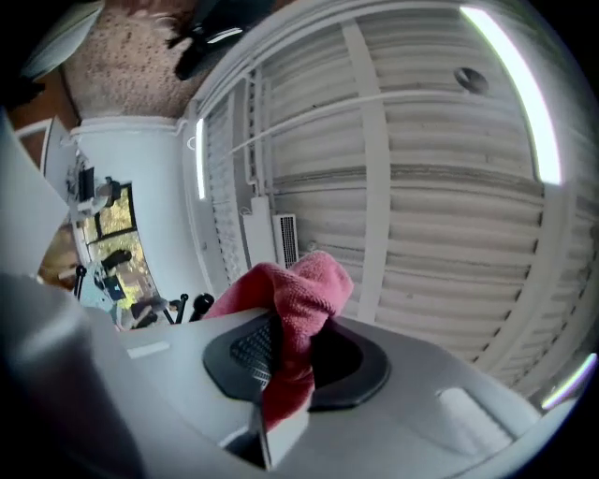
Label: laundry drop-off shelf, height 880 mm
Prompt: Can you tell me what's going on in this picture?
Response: A wide fisheye view shows a gripper with a crumpled pinkish-red cloth at its opening, inside a room with a white ribbed ceiling, bright strip lights and a window off to the left.

Prompt: If you measured from the camera, would pixel x=370, y=309 or pixel x=310, y=226 be closer?
Response: pixel x=370, y=309

Prompt: Is it more than 6 feet from the camera to pixel x=401, y=266?
Response: No.

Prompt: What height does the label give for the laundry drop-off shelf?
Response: The label gives a height of 880 mm.

Prompt: Estimate the camera's range to pixel x=216, y=120. (in feet) Number only.
Response: 7.4

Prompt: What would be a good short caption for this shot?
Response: A gripper and a crumpled reddish cloth beneath a white ribbed ceiling.

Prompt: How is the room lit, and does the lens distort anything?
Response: Bright strip lights and daylight from a window light the room, and the fisheye lens bends straight lines into curves.

Prompt: Check if pixel x=181, y=198 is closer to camera than the cloth at pixel x=295, y=303.
Response: No.

